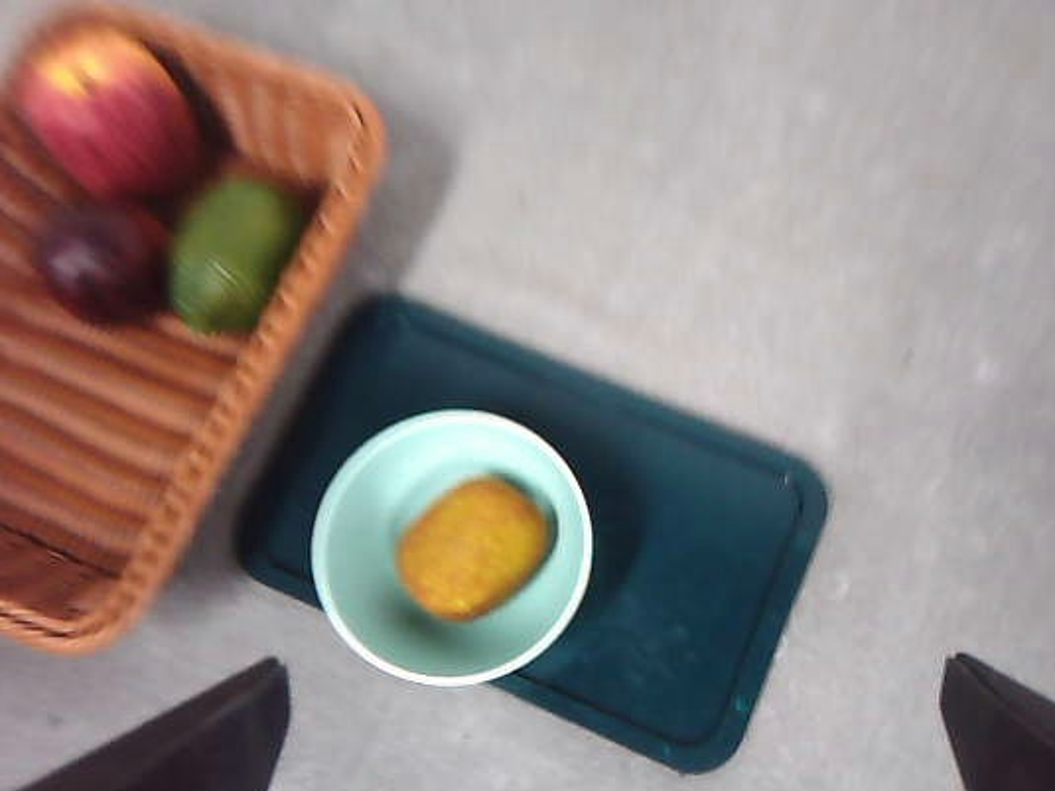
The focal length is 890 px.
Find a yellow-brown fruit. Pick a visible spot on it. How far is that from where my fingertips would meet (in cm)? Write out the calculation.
Where the fingertips would meet: pixel (622, 684), depth ≈ 12.3 cm
Yellow-brown fruit: pixel (476, 547), depth ≈ 39.9 cm
Ahead = object depth − fingertip depth = 39.9 − 12.3 = 27.6 cm
Right of the fingertips ≈ -6.4 cm
Down from the fingertips ≈ 0.5 cm
Straight-line distance = √(ahead² + right² + down²) = √(27.6² + (-6.4)² + 0.5²) = 28.3 cm
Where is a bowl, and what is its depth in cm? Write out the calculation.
Pixel: (359, 594)
Opposite edges: (310, 547), (592, 547)
Apparent size = 592 − 310 = 282 px
Actual size ≈ 12.2 cm
Depth = focal length × actual size / apparent size = 890 × 12.2 / 282 = 38.5 cm
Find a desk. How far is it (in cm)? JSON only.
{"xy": [955, 259], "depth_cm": 48.3}
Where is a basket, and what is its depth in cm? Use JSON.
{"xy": [87, 476], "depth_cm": 44.3}
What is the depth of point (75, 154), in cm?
42.2
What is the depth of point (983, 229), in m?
0.49
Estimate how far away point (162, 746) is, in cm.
9.5
